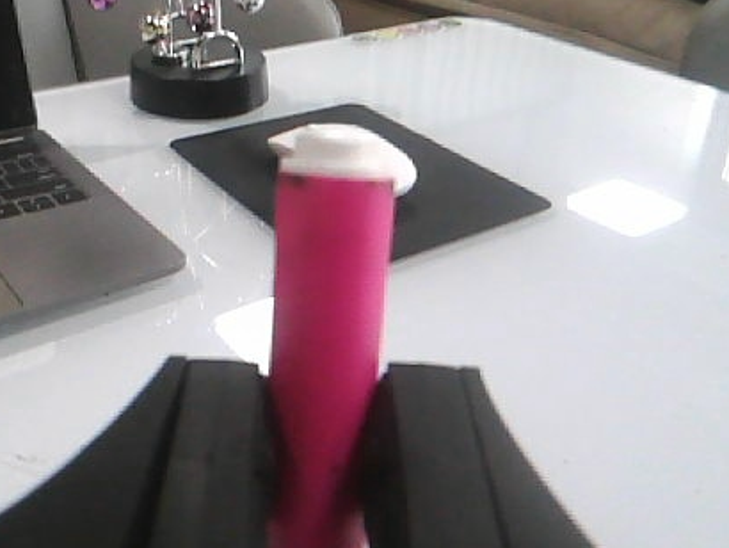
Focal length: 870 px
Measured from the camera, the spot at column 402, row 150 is 59.8 centimetres away.
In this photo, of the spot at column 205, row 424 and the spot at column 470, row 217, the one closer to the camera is the spot at column 205, row 424.
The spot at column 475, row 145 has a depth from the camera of 61.5 centimetres.
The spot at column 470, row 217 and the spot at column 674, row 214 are 12.8 centimetres apart.
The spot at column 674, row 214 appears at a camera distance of 53.9 centimetres.
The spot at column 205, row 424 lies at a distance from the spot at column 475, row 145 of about 53.7 centimetres.
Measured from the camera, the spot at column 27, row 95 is 56.7 centimetres away.
